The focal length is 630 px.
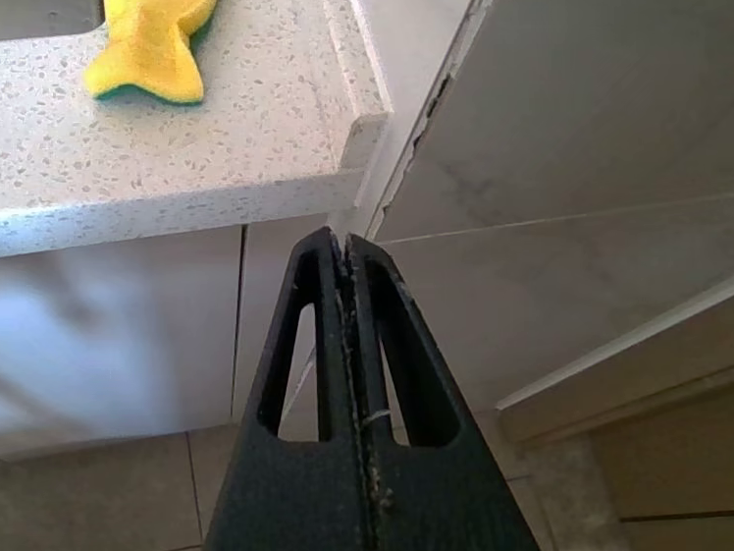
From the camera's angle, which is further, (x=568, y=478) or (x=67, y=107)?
(x=568, y=478)

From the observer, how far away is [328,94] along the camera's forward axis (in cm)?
31.3

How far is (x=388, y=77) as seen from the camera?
0.285m

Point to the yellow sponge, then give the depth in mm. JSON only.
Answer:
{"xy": [155, 17], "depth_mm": 299}

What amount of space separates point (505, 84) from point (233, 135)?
0.440 feet

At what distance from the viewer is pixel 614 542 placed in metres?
1.336

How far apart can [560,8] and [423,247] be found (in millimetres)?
205

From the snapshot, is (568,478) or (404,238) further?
(568,478)

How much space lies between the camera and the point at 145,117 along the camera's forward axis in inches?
12.09

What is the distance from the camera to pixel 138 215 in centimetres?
30.3

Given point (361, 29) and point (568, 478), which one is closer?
point (361, 29)

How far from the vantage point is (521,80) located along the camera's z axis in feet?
0.830

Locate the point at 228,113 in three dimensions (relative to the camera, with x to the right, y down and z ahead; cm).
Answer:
(-7.1, -8.3, 31.7)

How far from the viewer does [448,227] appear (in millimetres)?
386

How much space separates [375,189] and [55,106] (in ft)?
0.554

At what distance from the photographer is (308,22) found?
13.09 inches

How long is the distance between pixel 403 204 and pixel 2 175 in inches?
7.91

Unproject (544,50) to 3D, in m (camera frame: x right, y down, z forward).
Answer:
(0.063, -0.082, 0.239)
